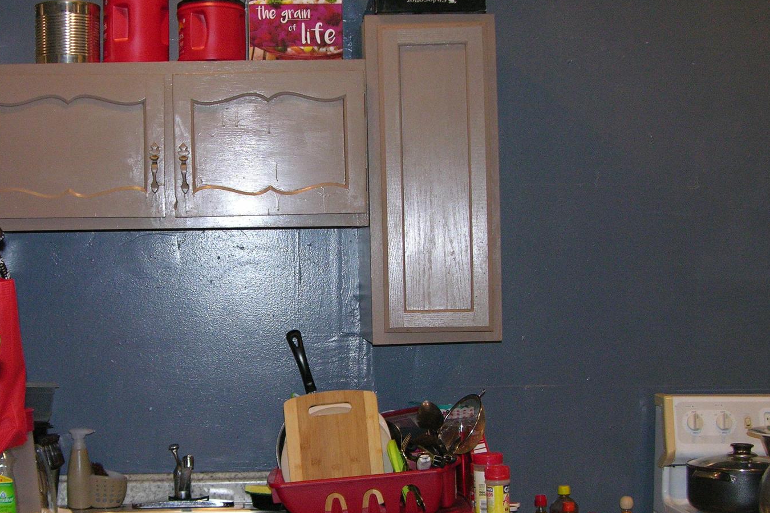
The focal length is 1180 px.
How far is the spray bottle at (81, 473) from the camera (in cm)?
297.1
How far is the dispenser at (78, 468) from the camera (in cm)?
297.1
